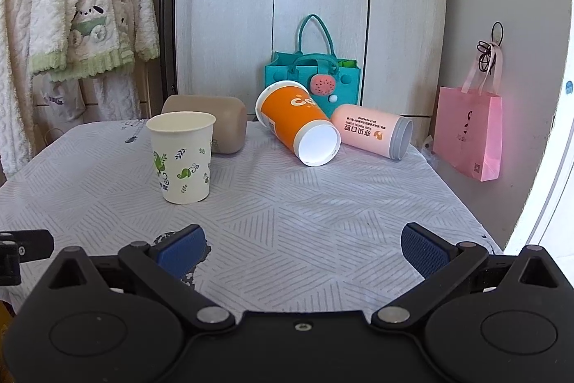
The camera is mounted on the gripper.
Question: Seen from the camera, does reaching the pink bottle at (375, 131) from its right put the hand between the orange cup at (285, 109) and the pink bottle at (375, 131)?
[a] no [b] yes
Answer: a

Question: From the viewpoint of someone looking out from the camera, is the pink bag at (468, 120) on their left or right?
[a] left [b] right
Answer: b

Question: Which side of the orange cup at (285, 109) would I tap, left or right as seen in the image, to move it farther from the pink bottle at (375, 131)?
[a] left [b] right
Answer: b

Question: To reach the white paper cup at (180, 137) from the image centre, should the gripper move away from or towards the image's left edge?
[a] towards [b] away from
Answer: a

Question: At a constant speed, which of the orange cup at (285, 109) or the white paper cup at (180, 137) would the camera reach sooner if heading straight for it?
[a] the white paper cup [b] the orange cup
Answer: a

